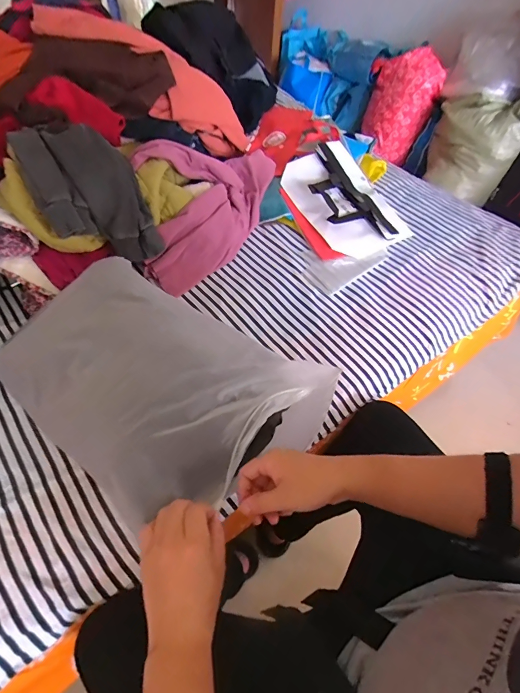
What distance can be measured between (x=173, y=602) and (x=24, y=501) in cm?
35.3

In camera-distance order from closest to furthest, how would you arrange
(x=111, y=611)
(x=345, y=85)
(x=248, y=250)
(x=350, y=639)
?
(x=350, y=639) < (x=111, y=611) < (x=248, y=250) < (x=345, y=85)

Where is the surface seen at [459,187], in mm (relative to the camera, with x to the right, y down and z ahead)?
(869, -692, 1622)

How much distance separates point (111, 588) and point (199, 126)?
980 mm

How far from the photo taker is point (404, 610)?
1.322 feet

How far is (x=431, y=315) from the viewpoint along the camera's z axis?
0.814 m

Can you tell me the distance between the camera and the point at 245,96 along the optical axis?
1123 mm

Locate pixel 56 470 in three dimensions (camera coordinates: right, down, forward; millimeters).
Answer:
(-326, 199, 596)

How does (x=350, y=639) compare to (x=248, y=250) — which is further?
(x=248, y=250)

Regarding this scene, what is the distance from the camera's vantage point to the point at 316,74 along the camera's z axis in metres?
1.861

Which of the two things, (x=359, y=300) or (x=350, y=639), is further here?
(x=359, y=300)

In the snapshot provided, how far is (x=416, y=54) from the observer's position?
1547 millimetres

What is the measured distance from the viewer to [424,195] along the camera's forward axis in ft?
3.455

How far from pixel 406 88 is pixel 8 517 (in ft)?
6.438

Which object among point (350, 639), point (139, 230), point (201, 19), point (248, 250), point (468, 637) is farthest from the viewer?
point (201, 19)

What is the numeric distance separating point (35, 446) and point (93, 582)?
24.0 centimetres

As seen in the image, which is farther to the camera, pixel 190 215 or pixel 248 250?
pixel 248 250

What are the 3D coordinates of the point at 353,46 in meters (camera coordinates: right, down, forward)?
(0.418, -1.337, 1.658)

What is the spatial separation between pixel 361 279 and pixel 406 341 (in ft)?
0.589

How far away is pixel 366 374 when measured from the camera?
0.728m

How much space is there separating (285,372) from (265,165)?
704mm

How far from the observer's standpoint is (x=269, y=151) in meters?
1.093

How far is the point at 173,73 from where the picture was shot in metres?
0.861
